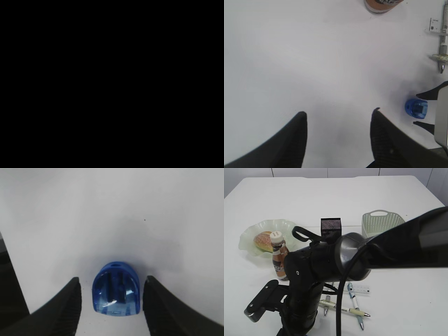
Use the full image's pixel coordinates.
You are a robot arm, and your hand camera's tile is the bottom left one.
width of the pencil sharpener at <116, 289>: 3.7 cm
